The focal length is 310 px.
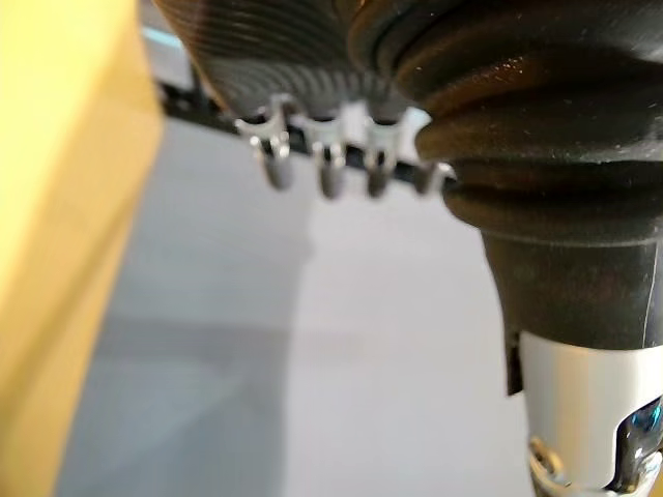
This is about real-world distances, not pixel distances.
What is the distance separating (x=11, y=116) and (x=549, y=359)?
0.338m

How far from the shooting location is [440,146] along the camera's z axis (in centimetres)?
7.8

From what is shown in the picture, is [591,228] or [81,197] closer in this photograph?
[591,228]

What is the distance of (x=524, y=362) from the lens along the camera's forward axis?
0.150 meters

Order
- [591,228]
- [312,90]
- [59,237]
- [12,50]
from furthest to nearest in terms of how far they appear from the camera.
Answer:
[59,237] → [12,50] → [312,90] → [591,228]

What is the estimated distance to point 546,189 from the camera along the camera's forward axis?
7.3 centimetres

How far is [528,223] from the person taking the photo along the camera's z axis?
7.5cm

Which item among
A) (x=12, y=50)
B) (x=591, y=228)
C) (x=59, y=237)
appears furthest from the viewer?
(x=59, y=237)

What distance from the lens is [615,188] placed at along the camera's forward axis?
0.066 m

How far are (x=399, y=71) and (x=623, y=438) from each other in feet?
0.614

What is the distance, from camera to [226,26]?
79mm

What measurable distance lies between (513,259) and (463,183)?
0.034 metres

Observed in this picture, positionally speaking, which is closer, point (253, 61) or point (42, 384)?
point (253, 61)

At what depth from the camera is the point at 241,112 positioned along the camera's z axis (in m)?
0.126

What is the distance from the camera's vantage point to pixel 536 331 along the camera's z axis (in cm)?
12.1

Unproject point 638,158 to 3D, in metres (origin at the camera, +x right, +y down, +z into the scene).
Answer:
(0.062, -0.020, 0.064)

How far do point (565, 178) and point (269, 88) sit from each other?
0.303 ft

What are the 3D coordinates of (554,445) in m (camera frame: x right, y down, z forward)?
(0.110, 0.096, 0.160)

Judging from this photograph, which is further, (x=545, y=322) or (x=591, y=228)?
(x=545, y=322)

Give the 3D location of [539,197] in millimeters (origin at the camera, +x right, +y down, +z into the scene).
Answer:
(46, -14, 73)

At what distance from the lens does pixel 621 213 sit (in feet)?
0.214

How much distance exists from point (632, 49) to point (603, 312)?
0.078m
